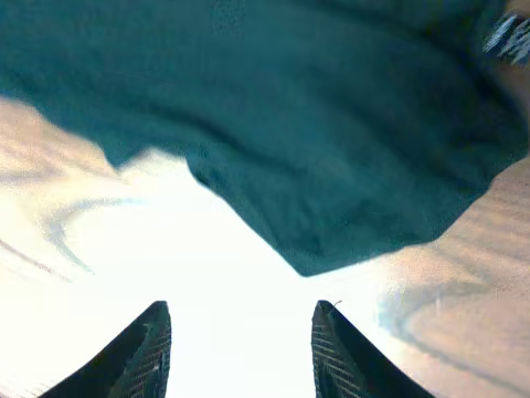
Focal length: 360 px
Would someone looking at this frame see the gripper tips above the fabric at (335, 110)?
no

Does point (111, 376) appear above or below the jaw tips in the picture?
below

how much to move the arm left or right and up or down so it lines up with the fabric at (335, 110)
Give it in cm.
right: 5.1 and up: 3.2

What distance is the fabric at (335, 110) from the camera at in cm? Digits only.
20.0

